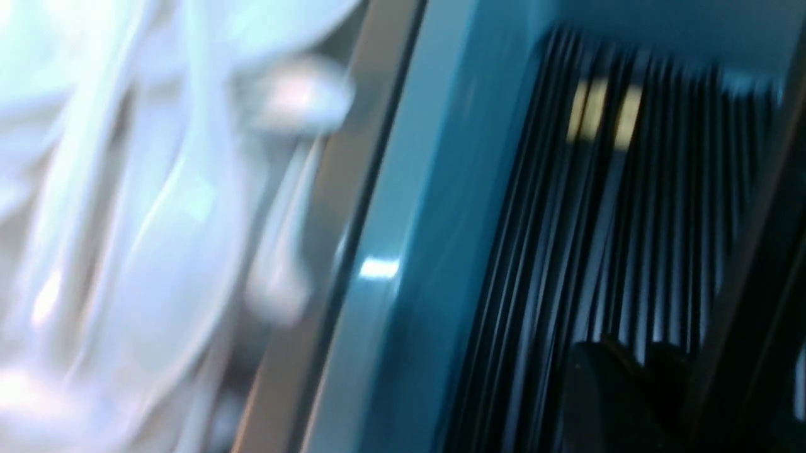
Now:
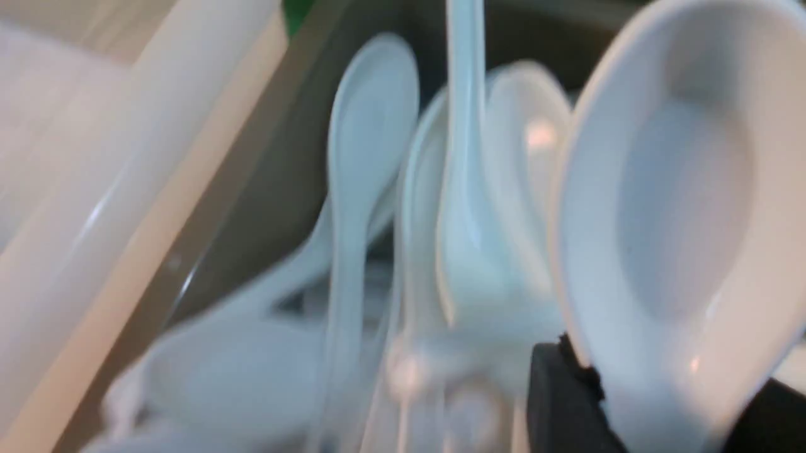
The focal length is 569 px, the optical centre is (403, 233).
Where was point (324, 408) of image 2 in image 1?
out of view
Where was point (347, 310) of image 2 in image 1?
out of view
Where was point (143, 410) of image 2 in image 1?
out of view
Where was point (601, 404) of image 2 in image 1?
on the gripper
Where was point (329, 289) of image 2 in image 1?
out of view
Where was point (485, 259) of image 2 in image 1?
out of view
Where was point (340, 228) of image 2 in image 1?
out of view
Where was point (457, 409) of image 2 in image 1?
out of view
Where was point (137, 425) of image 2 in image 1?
out of view
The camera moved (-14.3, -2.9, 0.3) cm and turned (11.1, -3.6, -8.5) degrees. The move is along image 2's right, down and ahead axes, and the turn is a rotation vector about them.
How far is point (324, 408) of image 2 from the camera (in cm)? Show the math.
Match in image 1: out of view, so can't triangulate
Depth ≈ 16.5 cm
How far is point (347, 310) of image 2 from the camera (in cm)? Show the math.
Match in image 1: out of view, so can't triangulate
Depth ≈ 17.9 cm
